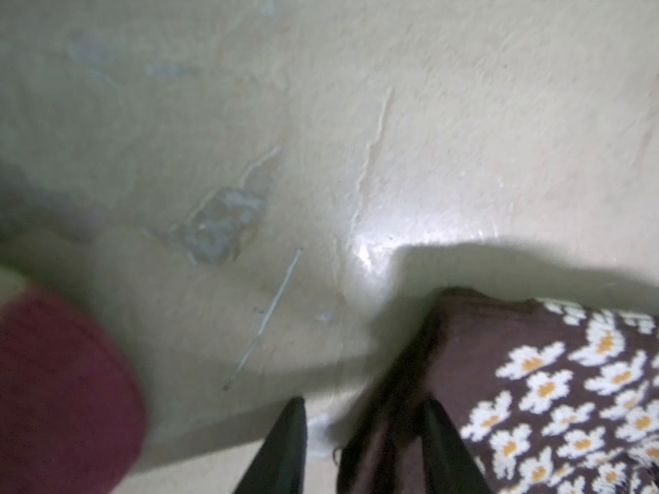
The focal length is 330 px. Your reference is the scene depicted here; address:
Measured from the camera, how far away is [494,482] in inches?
4.73

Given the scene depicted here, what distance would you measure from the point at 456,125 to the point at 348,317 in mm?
50

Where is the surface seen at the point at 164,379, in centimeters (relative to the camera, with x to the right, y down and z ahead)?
(-3.5, 2.7, 8.1)

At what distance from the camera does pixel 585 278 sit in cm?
9.9

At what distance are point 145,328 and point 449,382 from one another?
0.075 m

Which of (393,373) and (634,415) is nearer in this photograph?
(393,373)

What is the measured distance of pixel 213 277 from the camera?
0.239ft

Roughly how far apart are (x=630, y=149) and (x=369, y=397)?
0.326 feet

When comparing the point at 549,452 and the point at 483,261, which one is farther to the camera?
the point at 549,452

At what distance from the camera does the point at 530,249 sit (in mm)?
89

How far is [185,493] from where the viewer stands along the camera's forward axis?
0.317ft

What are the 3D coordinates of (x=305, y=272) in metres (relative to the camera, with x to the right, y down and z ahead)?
(-0.005, 0.005, 0.077)

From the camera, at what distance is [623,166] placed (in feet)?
0.275

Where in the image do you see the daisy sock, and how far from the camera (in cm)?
[635,394], 11.1 cm

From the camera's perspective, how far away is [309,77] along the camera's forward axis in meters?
0.061

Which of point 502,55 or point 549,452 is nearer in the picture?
point 502,55

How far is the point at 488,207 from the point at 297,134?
0.164 ft

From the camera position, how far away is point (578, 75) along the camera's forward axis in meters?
0.070
